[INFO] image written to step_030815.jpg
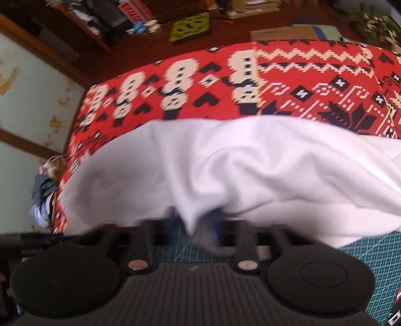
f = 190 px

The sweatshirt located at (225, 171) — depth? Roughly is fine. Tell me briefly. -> Approximately 174 millimetres.
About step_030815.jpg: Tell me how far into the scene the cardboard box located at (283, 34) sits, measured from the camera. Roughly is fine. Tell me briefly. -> It's 912 millimetres away.
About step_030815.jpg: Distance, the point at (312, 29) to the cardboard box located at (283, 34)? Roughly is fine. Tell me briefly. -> Roughly 226 millimetres.
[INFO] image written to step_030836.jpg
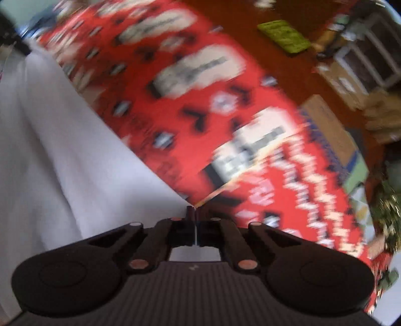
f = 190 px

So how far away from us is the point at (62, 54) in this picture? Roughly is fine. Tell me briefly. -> 214 millimetres or so.
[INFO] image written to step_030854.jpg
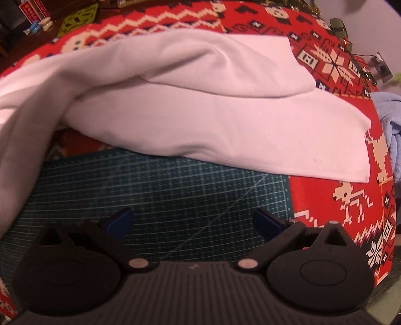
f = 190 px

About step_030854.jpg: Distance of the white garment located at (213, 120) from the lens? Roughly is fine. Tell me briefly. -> About 182 millimetres from the camera.
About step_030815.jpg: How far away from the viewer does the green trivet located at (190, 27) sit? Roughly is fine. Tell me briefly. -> Close to 1243 millimetres.
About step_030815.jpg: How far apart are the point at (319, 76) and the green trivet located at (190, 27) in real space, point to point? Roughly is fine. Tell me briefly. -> About 1423 millimetres.
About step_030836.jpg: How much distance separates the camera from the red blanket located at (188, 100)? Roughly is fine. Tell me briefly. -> Estimated at 216 millimetres.
